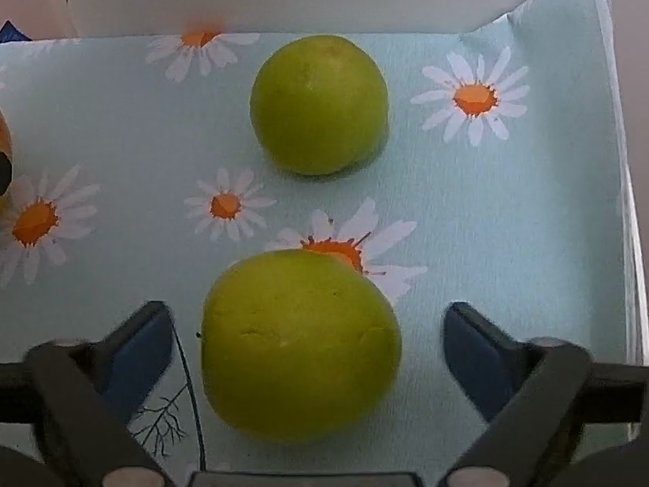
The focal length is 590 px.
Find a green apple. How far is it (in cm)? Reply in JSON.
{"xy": [302, 341], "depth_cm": 14.0}
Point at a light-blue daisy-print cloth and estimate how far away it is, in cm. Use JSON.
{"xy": [144, 184], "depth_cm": 25.1}
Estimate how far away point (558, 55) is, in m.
0.22
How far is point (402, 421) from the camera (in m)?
0.17
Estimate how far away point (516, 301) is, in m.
0.19
